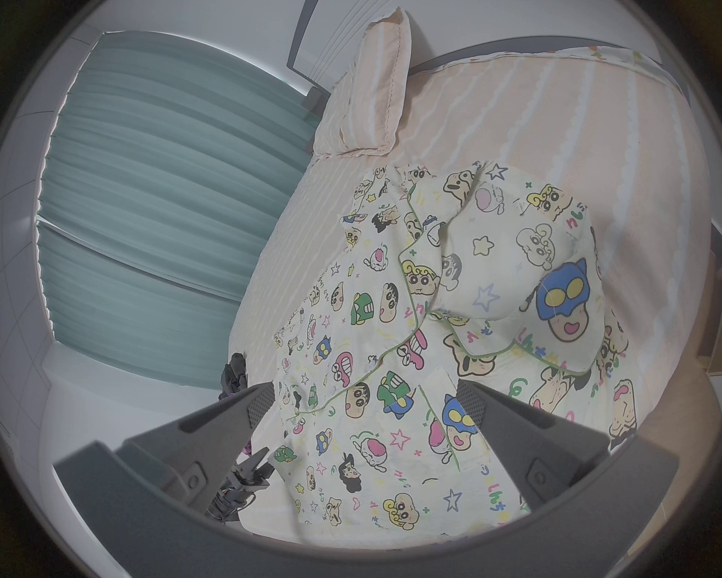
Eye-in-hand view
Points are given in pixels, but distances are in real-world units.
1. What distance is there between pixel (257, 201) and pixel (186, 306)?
117.5 cm
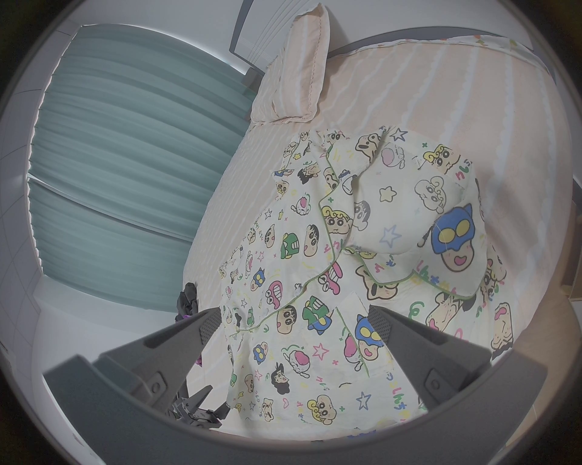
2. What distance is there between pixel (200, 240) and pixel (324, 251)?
109.2 cm
